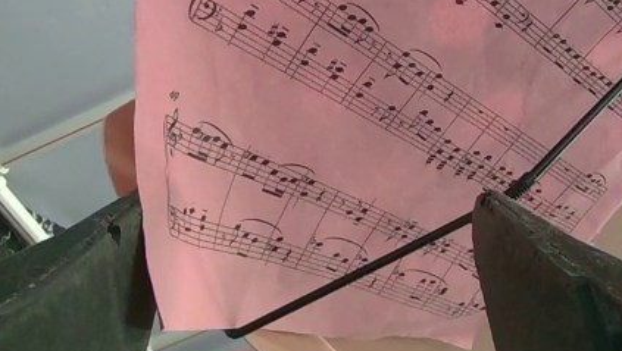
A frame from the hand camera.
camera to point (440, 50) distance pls 18.5 centimetres
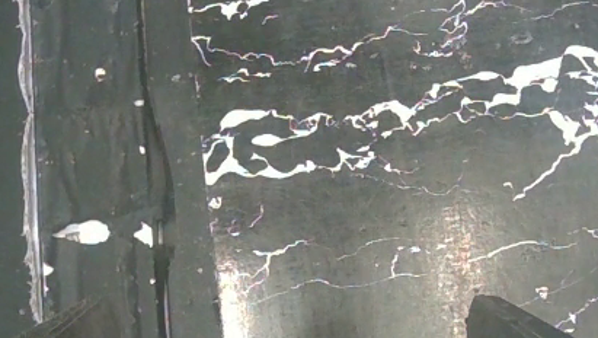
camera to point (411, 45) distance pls 34.6 centimetres
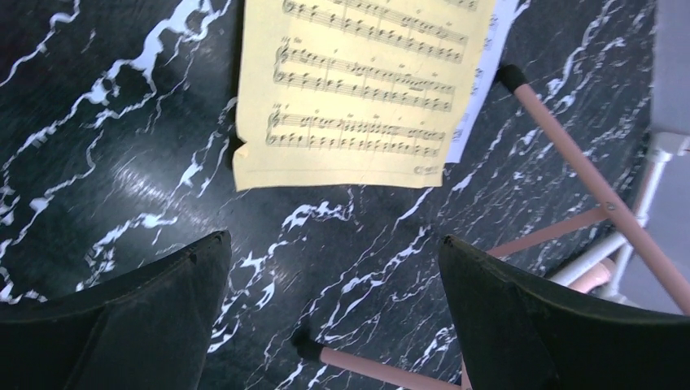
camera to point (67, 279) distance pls 21.3 centimetres
